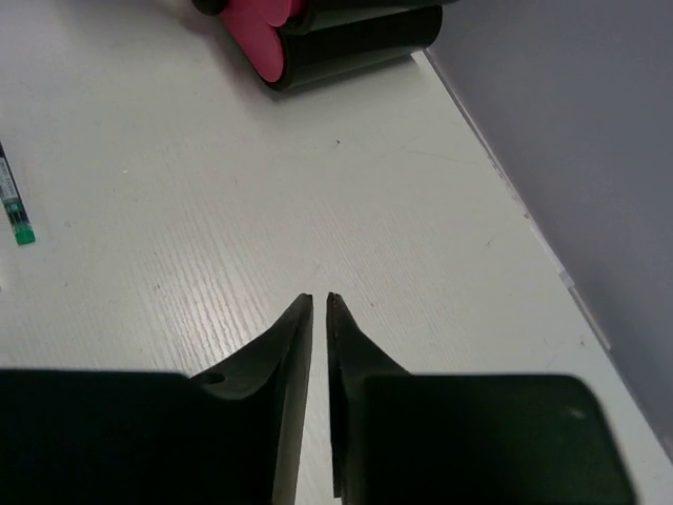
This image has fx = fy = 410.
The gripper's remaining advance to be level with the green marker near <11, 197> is 10.8 cm.
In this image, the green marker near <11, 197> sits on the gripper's left.
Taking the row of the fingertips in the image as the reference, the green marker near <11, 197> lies above it.
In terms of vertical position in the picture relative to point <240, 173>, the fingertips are further down.
